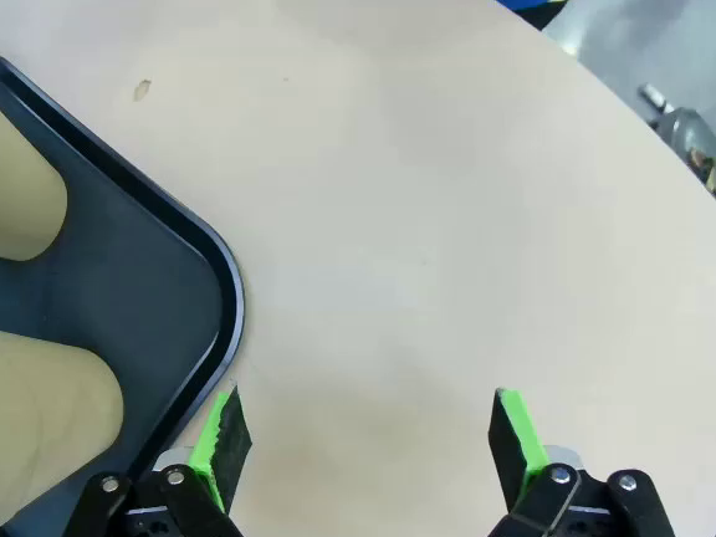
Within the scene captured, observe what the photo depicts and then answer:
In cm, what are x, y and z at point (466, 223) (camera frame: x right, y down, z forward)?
(6.7, -2.8, 27.0)

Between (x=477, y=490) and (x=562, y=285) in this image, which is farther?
(x=562, y=285)

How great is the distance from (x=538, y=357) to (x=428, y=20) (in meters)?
0.247

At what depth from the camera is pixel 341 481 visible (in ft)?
0.773

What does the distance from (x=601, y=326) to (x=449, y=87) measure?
190mm

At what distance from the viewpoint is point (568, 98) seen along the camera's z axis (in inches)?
11.71

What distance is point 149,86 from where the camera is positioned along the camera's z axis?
0.859ft

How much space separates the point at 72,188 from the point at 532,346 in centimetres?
30.3

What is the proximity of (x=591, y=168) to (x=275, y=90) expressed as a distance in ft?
0.736

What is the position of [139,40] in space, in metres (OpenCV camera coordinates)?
(-0.156, -0.163, 0.267)

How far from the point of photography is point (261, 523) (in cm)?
22.6

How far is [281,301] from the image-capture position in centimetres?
25.0

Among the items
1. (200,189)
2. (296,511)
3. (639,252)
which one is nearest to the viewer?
(296,511)

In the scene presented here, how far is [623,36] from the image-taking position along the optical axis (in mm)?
1338

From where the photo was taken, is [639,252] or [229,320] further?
[639,252]

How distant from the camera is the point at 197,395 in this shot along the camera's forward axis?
224 millimetres

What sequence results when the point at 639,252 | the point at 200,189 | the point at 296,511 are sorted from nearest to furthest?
1. the point at 296,511
2. the point at 200,189
3. the point at 639,252

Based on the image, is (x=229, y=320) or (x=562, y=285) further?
(x=562, y=285)

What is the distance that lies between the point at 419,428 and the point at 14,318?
25.7 cm

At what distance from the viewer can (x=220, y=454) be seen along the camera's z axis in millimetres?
108

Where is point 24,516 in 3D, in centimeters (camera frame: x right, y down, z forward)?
(-21.4, 15.6, 19.8)

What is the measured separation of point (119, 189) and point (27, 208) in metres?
0.060

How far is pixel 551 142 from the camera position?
0.942 feet
